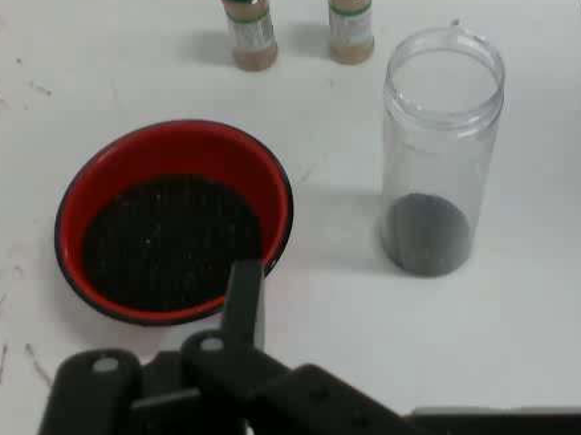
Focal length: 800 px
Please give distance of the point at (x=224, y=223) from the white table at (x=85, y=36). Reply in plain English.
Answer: About 25.2 centimetres, straight-line.
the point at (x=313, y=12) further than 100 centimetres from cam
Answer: no
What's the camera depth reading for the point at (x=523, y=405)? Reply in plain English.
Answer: Close to 49.3 centimetres.
